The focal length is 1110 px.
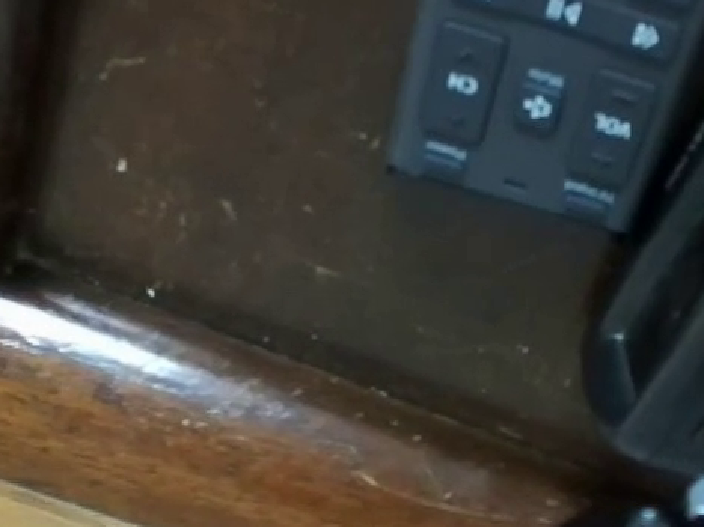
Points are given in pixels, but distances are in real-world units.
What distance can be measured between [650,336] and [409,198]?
54 mm

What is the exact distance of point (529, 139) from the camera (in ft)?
0.59

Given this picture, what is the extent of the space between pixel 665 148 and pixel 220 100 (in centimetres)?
8.0

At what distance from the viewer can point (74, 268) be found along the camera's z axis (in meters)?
0.24

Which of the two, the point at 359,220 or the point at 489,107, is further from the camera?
the point at 359,220

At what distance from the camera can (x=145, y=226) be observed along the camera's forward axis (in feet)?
0.75

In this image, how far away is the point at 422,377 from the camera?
0.762 feet

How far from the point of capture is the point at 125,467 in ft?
0.74

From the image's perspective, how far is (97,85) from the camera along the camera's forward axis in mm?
213

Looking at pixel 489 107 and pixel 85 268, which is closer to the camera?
pixel 489 107

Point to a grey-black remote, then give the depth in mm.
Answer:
[566,6], 165 mm

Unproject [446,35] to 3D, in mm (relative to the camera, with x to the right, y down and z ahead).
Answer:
(15, -35, 173)

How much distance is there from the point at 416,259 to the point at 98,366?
0.07 meters

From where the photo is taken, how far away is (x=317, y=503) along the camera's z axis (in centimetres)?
22.5

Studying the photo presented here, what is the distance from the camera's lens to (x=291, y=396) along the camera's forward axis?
232mm

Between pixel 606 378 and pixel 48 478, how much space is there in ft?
0.36

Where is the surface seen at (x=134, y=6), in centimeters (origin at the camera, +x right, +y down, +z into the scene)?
(-3.5, -4.3, 20.4)

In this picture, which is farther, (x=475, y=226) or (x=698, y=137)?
(x=475, y=226)
